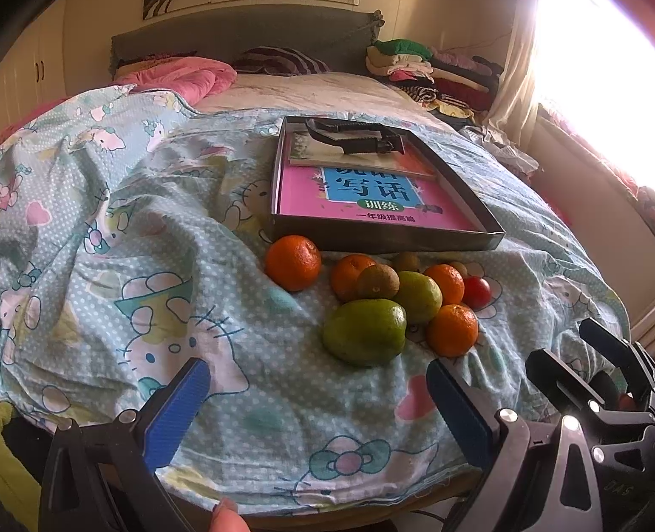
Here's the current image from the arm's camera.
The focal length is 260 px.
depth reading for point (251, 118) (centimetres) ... 45.0
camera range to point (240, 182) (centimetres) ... 26.0
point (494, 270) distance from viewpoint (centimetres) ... 22.9
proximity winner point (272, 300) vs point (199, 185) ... point (272, 300)
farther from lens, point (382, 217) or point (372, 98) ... point (372, 98)
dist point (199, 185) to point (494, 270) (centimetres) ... 33.3
